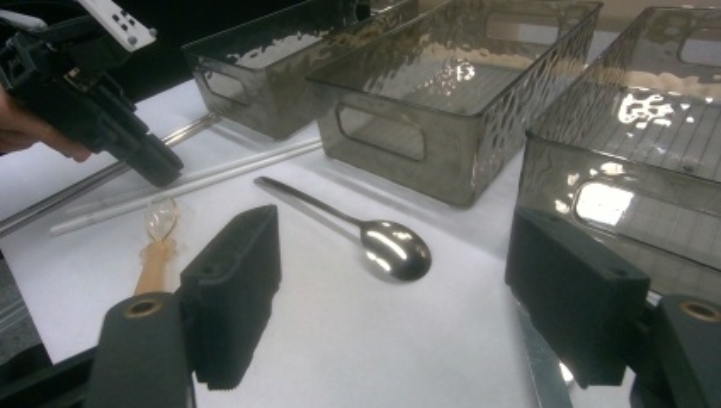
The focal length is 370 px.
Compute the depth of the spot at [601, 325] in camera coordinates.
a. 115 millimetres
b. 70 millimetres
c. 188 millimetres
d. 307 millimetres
b.
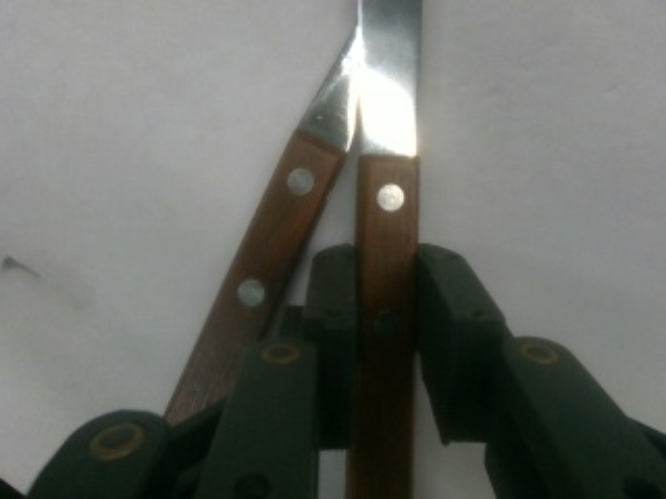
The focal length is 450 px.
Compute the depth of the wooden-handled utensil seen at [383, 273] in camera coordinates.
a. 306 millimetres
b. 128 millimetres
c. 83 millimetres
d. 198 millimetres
c.
